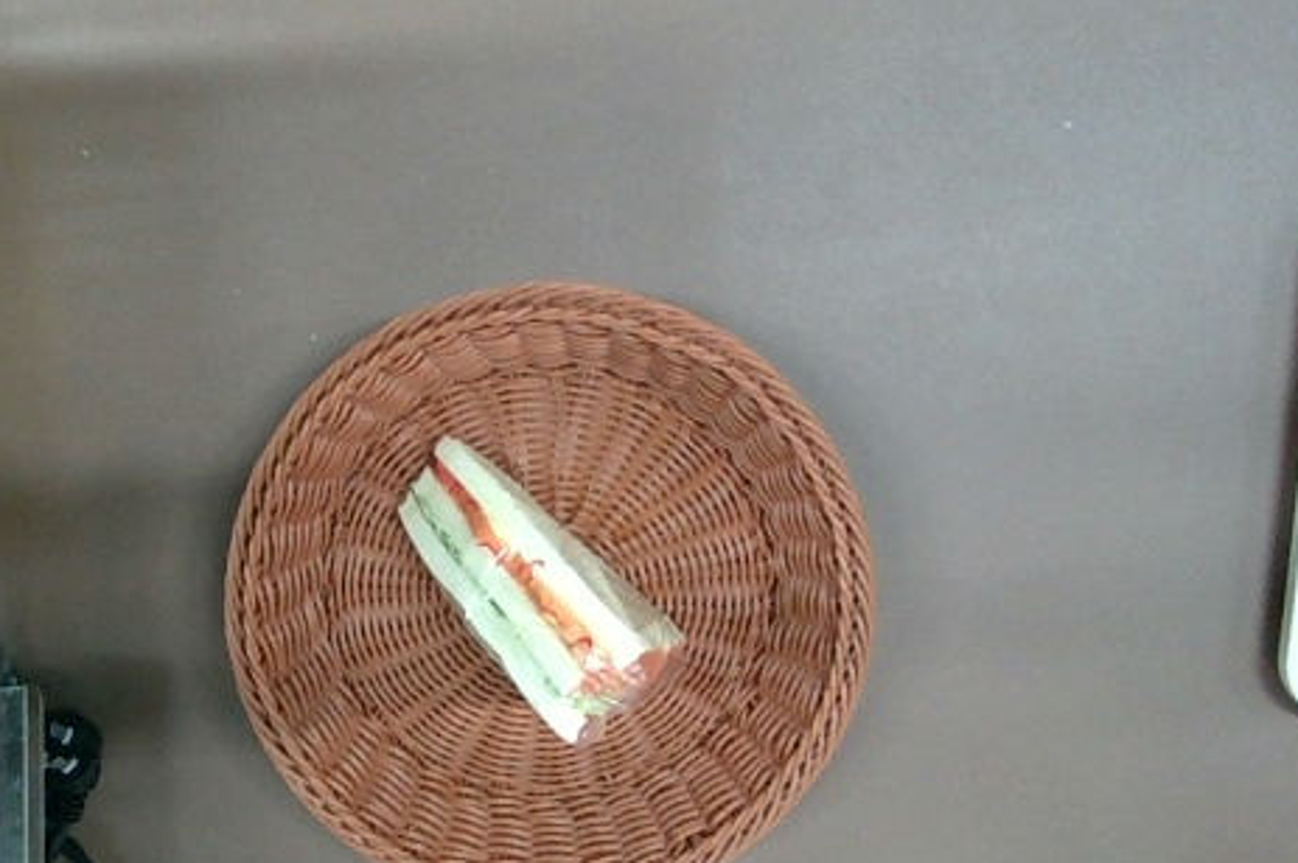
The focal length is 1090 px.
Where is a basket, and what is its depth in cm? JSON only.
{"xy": [758, 746], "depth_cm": 52.0}
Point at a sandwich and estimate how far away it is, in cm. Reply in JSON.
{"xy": [539, 589], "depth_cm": 43.8}
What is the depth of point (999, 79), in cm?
50.5
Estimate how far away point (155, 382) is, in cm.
52.7
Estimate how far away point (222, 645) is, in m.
0.55
